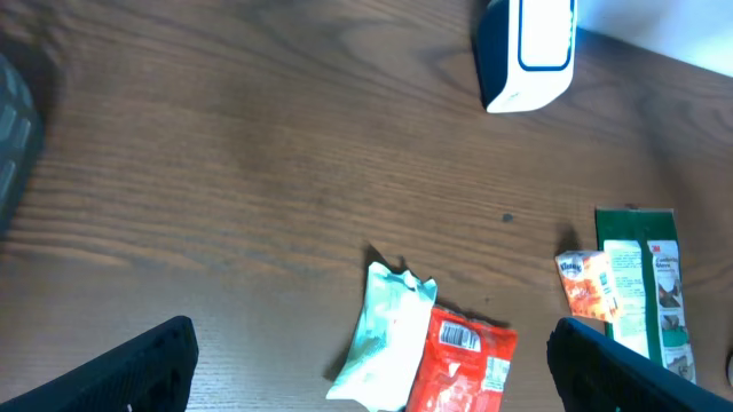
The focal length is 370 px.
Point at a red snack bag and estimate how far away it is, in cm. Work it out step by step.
Position in the image: (470, 347)
Edge pixels: (422, 359), (505, 380)
Apparent span = sqrt((505 - 422)^2 + (380 - 359)^2) = 86 px
True span ≈ 8.9 cm
Depth = focal length * true span / apparent span = 370 * 8.9 / 86 = 38.3 cm
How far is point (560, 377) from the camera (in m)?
0.089
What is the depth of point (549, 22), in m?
0.386
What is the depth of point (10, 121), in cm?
24.5
